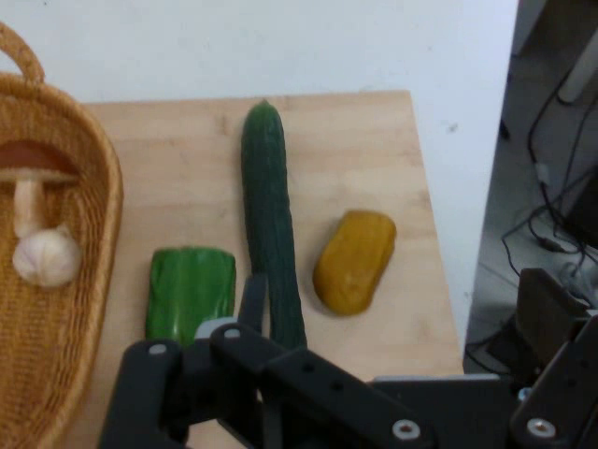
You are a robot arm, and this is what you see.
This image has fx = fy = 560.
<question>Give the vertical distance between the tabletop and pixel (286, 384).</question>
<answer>36.1 centimeters.</answer>
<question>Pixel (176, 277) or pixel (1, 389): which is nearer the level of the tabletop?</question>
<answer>Pixel (1, 389).</answer>
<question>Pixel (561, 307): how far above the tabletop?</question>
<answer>32.9 centimeters.</answer>
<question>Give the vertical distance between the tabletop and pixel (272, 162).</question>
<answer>5.3 centimeters.</answer>
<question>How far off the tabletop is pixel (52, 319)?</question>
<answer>1.5 centimeters.</answer>
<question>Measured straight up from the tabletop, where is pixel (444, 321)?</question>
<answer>1.8 centimeters.</answer>
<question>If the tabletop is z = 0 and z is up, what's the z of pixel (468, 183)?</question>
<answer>0.0 centimeters.</answer>
